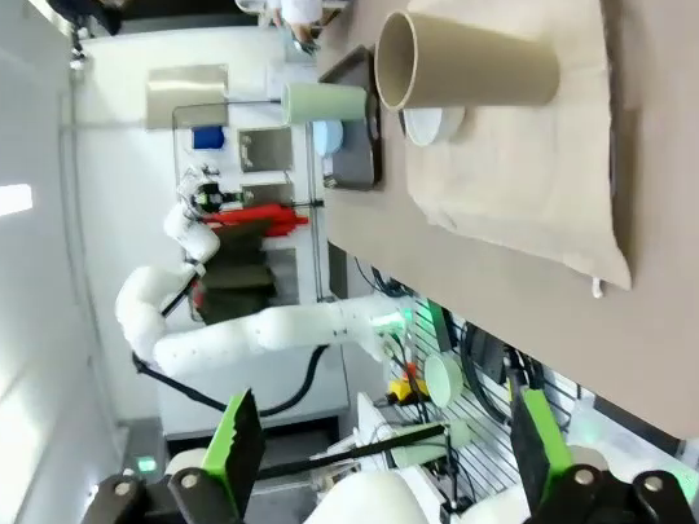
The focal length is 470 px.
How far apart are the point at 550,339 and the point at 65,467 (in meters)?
3.429

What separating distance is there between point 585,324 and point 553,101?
8.59 inches

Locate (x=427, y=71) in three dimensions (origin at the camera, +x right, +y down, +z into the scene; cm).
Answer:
(6.0, -15.0, 34.5)

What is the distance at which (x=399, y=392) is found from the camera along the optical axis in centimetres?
111.3

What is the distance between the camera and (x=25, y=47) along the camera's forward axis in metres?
2.430

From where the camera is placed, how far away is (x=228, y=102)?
4.032m

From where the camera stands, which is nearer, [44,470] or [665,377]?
[665,377]

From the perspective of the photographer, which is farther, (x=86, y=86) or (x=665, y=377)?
(x=86, y=86)

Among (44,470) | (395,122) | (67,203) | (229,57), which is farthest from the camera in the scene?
(229,57)

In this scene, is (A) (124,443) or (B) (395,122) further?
(A) (124,443)

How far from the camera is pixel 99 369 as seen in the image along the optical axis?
3876 mm

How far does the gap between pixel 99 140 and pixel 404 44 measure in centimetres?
410.6

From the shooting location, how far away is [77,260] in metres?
3.626

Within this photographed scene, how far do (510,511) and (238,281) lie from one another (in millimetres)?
3839

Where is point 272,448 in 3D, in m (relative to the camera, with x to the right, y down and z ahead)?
(-0.894, 2.103, 5.003)

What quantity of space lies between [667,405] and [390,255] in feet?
2.044

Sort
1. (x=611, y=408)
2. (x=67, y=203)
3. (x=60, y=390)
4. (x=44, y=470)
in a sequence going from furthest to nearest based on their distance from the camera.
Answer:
1. (x=67, y=203)
2. (x=60, y=390)
3. (x=44, y=470)
4. (x=611, y=408)

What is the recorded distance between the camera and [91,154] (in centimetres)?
369.2

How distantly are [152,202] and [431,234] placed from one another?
12.459 feet

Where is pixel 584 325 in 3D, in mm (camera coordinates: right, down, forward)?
(226, 61, 411)

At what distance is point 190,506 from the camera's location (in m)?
0.084

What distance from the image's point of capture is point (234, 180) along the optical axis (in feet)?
13.693

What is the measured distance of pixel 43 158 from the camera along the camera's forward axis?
295.8cm
